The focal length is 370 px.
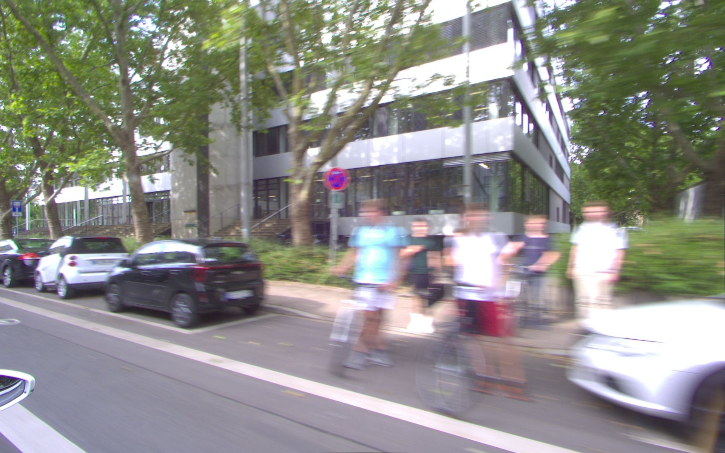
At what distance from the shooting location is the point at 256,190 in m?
29.8

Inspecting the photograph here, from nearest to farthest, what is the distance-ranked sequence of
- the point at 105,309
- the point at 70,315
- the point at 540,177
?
the point at 70,315
the point at 105,309
the point at 540,177

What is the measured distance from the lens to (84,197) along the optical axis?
46.1m

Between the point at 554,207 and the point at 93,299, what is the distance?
4012 cm

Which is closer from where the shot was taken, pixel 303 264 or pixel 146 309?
pixel 146 309

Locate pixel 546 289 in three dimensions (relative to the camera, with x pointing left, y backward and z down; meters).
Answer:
(-2.92, -5.89, 0.86)

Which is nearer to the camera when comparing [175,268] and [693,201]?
[175,268]

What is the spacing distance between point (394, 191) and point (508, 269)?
28964 mm

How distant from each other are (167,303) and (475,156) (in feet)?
58.0

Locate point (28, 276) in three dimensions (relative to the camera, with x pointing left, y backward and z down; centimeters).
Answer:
(976, -1083, 121)

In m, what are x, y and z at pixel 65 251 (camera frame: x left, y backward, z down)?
(7.46, -9.30, 0.43)

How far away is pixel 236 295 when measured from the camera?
260 inches

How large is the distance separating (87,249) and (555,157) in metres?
40.9

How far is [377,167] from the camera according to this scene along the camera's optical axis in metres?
23.9

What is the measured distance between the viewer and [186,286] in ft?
20.4

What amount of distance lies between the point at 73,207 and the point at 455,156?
5096cm

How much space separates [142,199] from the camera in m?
15.5

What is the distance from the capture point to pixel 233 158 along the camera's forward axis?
24.9 metres

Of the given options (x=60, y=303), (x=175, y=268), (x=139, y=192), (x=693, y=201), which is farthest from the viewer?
(x=693, y=201)

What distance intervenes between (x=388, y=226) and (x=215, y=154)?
23129 millimetres

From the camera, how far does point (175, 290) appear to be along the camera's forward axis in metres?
6.42

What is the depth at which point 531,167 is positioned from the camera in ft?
79.6

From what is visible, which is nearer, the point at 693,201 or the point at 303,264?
the point at 303,264
